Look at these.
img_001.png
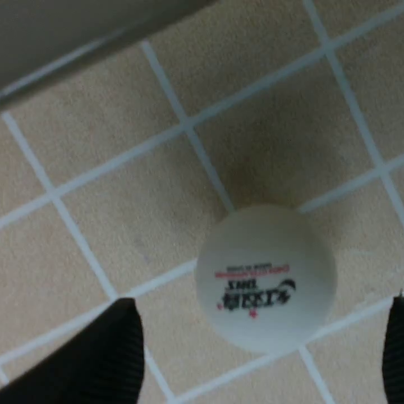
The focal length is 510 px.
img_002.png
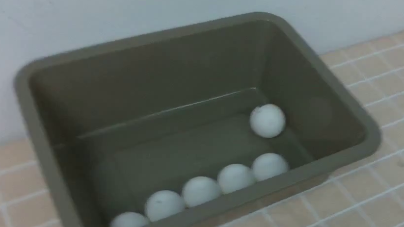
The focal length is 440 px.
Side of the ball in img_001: right.
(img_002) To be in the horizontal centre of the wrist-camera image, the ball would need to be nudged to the left.
